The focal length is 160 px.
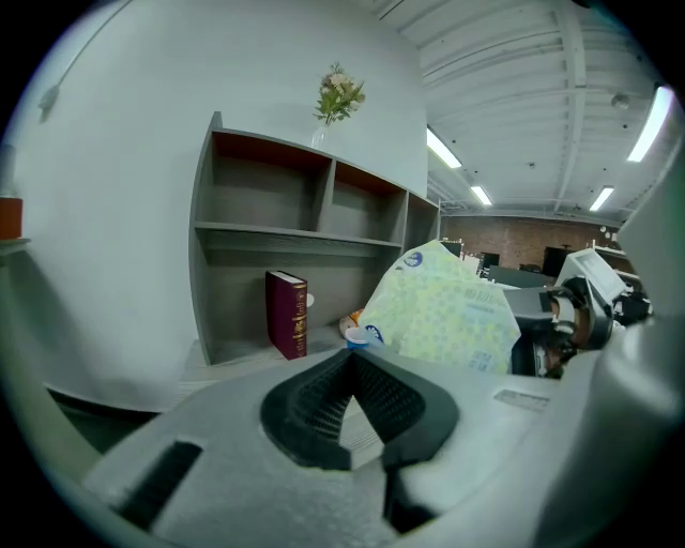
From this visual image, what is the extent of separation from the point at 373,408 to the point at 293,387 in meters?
0.052

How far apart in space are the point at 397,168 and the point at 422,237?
35.8 centimetres

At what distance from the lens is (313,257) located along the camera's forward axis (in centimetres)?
53.9

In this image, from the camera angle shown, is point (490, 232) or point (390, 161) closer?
point (390, 161)

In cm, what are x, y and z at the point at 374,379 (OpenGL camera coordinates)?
(1.7, -6.2, -8.3)

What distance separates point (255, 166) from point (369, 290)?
0.627 metres

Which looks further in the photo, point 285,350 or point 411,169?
point 411,169

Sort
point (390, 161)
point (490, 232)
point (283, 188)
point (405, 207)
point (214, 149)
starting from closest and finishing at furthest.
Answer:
point (214, 149)
point (283, 188)
point (405, 207)
point (390, 161)
point (490, 232)

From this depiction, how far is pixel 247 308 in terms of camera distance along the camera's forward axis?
1.474 ft

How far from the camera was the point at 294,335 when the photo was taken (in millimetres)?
368

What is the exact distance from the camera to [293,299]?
1.171 feet

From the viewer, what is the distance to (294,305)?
359 mm

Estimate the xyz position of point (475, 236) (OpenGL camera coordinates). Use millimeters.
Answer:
(4022, 1141, -4131)

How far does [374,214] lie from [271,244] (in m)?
0.418

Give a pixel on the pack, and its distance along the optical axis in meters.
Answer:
(445, 310), 0.115 meters

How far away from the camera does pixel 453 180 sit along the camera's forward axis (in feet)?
10.031

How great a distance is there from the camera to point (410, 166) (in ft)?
2.352

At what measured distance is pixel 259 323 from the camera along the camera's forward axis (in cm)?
47.4
